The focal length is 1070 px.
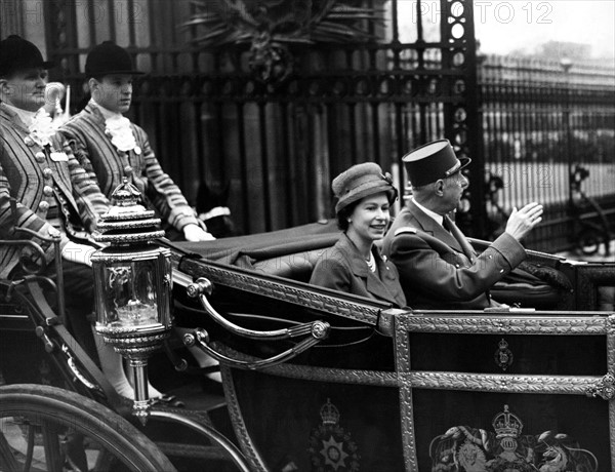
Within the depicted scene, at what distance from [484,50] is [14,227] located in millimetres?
6356

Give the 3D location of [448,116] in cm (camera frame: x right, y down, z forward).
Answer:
(94, -80, 713)

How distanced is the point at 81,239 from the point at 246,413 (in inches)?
45.7

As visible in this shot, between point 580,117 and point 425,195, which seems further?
point 580,117

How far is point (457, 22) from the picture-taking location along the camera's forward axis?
271 inches

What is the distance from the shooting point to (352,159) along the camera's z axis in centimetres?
765

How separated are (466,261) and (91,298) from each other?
4.91 feet

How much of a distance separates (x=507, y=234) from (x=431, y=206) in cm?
40

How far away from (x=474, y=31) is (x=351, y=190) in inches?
137

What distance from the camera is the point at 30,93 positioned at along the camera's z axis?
14.4 ft

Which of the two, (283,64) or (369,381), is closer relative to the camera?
(369,381)

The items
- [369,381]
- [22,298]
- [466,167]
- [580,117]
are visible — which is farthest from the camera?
[580,117]

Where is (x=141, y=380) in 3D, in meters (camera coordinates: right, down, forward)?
(-0.57, 0.49, 3.67)

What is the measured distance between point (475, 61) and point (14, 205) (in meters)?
3.74

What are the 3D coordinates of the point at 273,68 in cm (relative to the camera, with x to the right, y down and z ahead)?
(-24, -120, 762)

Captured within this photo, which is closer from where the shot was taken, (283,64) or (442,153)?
(442,153)

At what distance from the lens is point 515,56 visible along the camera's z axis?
32.9 ft

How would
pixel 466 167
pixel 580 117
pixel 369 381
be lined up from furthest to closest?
pixel 580 117 → pixel 466 167 → pixel 369 381

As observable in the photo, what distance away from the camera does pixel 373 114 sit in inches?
291

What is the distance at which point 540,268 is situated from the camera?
442 cm

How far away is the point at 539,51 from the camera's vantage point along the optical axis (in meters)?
11.0

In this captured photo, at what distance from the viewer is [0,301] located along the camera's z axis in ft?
13.8

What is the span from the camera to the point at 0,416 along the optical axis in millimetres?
3699
